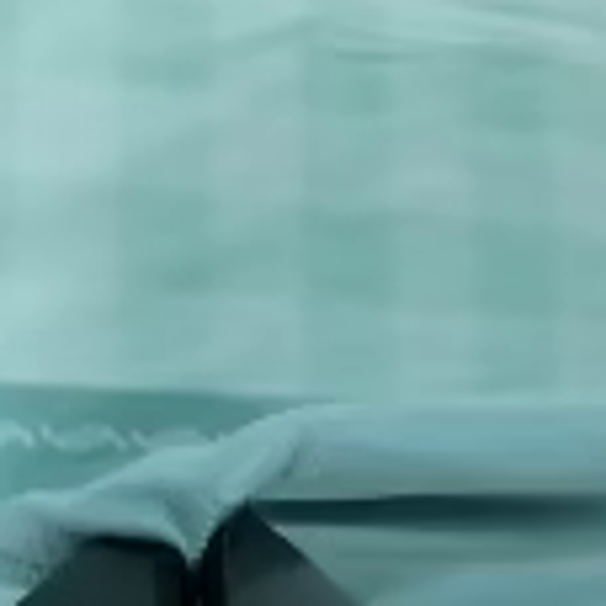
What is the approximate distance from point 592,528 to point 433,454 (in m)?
0.078

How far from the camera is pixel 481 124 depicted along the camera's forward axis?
1.819ft

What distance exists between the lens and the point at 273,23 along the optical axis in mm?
526

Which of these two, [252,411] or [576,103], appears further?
[576,103]

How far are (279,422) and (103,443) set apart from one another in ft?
0.230

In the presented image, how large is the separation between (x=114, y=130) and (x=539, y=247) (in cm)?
18.9

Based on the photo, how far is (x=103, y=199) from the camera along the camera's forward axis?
19.02 inches

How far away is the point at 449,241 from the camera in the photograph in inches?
21.14

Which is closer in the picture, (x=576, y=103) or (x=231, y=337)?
(x=231, y=337)

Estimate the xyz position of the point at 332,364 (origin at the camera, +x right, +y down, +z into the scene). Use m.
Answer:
(0.011, 0.024, 0.506)

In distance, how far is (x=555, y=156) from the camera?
0.565 meters

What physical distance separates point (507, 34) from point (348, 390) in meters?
0.179

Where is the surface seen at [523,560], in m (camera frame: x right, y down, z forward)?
(0.089, 0.104, 0.519)

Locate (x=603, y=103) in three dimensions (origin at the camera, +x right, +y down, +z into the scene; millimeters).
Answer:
(133, -88, 581)

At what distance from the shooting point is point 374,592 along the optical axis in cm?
49.2

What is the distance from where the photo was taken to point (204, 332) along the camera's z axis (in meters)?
0.488

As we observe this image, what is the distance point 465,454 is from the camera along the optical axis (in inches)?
20.45

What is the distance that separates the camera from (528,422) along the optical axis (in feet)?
1.757

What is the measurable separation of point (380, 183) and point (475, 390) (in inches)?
3.69

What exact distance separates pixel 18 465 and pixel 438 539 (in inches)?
6.64
